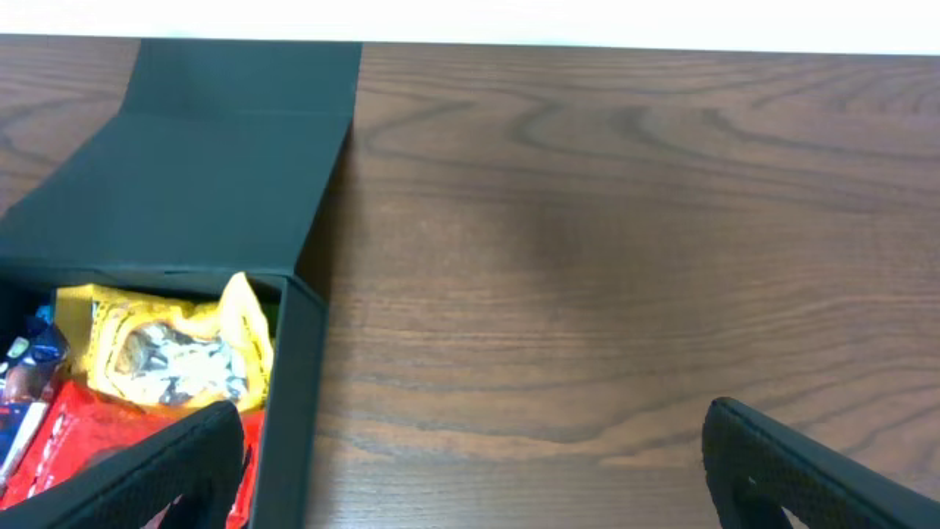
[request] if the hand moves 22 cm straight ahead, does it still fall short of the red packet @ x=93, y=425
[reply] No.
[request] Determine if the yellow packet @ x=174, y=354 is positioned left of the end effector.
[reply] Yes.
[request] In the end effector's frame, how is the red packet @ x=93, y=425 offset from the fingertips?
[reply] 20.8 cm to the left / 12.0 cm down / 12.7 cm forward.
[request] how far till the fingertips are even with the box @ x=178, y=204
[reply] Approx. 22.9 cm.
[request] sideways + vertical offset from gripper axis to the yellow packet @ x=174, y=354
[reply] 17.9 cm to the left / 10.0 cm down.
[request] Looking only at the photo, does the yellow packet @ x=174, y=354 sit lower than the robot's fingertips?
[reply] No.
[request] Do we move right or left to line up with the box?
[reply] Left.
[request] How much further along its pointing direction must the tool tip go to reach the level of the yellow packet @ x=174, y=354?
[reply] Approx. 16.7 cm.
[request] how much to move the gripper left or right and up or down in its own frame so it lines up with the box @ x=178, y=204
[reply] 19.3 cm to the left / 2.5 cm down.
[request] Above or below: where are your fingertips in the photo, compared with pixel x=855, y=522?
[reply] Above.
